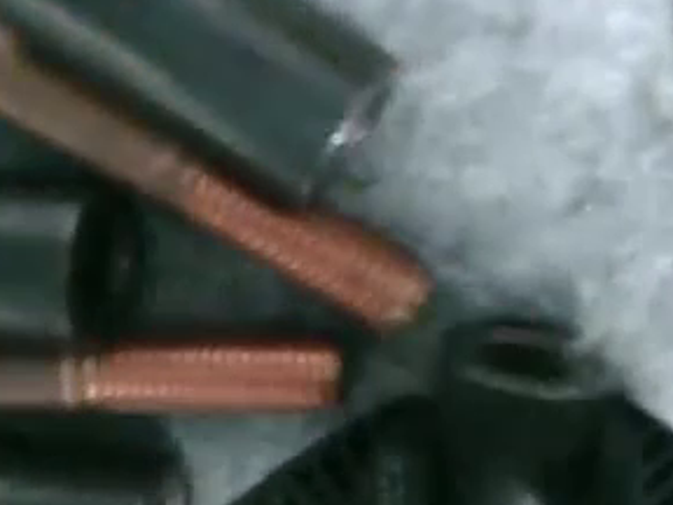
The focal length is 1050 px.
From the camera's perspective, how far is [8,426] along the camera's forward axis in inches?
4.83

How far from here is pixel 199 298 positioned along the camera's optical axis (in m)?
0.115

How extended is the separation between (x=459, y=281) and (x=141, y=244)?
0.033 metres

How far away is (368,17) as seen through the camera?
0.333ft

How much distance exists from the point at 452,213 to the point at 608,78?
2.1cm

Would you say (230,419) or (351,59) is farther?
(230,419)

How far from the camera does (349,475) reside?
0.344 feet

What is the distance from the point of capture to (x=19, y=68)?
0.100m

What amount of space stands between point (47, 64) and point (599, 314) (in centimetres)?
5.7

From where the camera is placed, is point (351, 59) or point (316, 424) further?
point (316, 424)

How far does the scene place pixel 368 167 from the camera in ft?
0.348

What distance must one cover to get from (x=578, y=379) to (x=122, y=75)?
0.050m

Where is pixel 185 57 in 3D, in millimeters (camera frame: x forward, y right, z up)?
(92, -12, 16)

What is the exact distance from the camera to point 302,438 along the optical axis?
0.118 metres

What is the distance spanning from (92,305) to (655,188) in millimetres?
55

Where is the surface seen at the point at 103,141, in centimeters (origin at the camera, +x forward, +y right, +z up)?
(10.0, -2.1, 1.0)

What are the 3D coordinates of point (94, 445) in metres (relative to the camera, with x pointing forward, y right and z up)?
(0.120, -0.025, -0.021)

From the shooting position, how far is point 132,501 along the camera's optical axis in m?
0.110

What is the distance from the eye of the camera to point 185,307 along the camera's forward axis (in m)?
0.116

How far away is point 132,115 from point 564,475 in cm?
5.3
